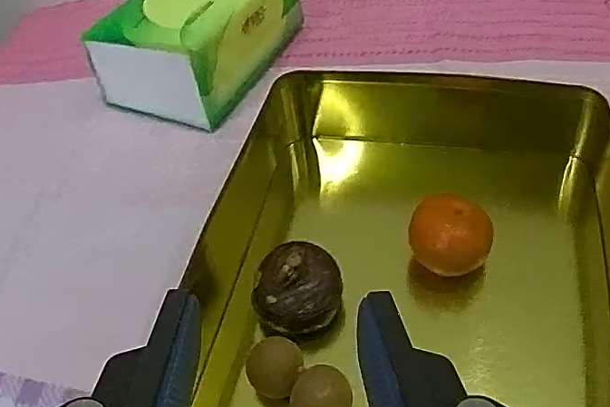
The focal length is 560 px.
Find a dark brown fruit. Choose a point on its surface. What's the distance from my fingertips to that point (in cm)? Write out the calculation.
Where the fingertips would meet: pixel (275, 310), depth ≈ 13.1 cm
Dark brown fruit: pixel (297, 282), depth ≈ 22.6 cm
Forward = object depth - fingertip depth = 22.6 - 13.1 = 9.5 cm
Right of the fingertips ≈ 0.9 cm
Down from the fingertips ≈ 1.3 cm
Total distance = √(forward² + right² + down²) = √(9.5² + 0.9² + 1.3²) = 9.6 cm
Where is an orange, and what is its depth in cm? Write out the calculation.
Pixel: (449, 233)
Opposite edges: (437, 274), (462, 197)
Size in the image = √((462 - 437)² + (274 - 197)²) = 81 px
True size ≈ 3.5 cm
Distance = focal length × true size / size in the image = 560 × 3.5 / 81 = 24.2 cm
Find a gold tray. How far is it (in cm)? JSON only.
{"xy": [549, 331], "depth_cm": 21.2}
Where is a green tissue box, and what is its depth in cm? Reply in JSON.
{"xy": [201, 32], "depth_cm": 31.8}
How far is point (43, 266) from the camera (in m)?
0.285
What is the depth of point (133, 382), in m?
0.085
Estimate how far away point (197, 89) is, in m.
0.325
